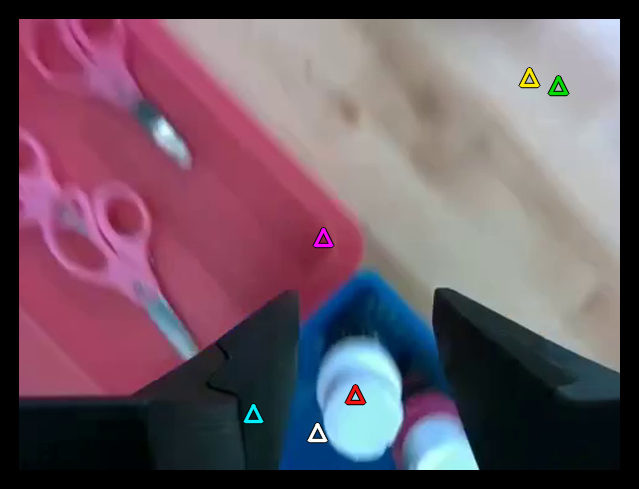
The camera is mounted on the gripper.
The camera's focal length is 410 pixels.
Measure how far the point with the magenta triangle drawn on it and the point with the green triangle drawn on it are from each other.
approximately 16.7 centimetres
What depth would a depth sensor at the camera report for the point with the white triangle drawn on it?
approximately 24.0 centimetres
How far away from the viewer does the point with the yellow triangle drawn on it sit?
approximately 23.6 centimetres
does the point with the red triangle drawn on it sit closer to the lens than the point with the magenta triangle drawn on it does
yep
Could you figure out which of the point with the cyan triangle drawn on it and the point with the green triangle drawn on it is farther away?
the point with the green triangle drawn on it
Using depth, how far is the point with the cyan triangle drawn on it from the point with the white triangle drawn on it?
approximately 19.7 centimetres
